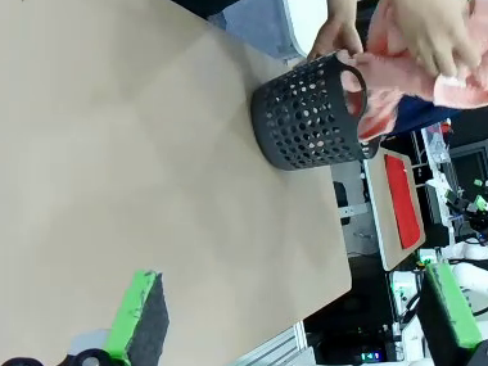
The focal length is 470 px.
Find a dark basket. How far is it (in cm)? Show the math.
Location: (303, 122)
Edge pixels: (300, 67), (322, 164)
Size in the image = √((322 − 300)² + (164 − 67)²) = 99 px
Actual size ≈ 19.7 cm
Depth = focal length × actual size / size in the image = 470 × 19.7 / 99 = 93.5 cm
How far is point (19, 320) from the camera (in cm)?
37.2
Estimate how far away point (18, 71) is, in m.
0.438
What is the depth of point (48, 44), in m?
0.484
